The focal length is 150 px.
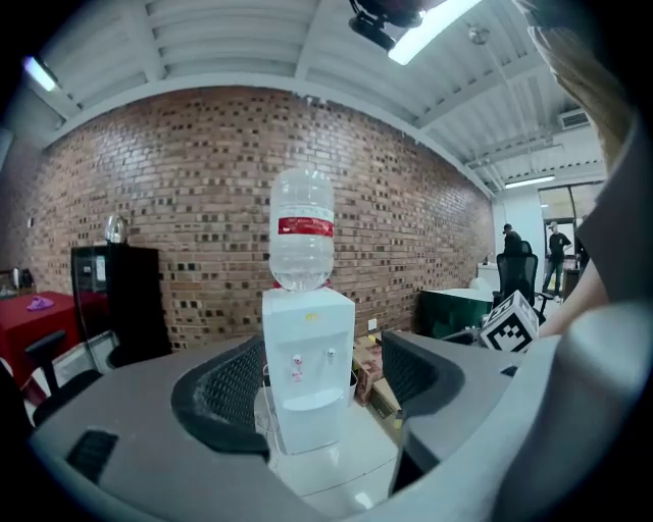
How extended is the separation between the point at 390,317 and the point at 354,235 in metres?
0.852

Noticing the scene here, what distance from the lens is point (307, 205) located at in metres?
0.469

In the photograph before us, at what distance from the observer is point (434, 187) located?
5.162ft

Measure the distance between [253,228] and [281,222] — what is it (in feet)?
1.724

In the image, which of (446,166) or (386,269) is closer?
(386,269)

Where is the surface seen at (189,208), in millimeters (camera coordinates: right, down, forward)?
(-825, -310, 737)

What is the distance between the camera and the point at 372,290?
48.76 inches

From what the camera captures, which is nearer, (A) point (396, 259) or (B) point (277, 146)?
(B) point (277, 146)

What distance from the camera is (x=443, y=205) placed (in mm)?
1654

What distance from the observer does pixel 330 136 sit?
1.056 m

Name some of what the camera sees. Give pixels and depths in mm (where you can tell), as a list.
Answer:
- dispenser (307,368): 454 mm
- clear bottle (303,244)
- black cabinet (113,297)

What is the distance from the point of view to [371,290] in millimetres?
1236

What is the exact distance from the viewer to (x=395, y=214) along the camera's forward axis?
4.297ft

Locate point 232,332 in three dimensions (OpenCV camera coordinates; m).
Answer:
(-0.599, 0.482, 0.859)

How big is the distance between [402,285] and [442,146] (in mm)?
2372

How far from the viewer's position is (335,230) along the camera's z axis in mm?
1096

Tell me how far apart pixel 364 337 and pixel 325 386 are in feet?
2.566

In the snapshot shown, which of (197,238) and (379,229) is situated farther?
(379,229)
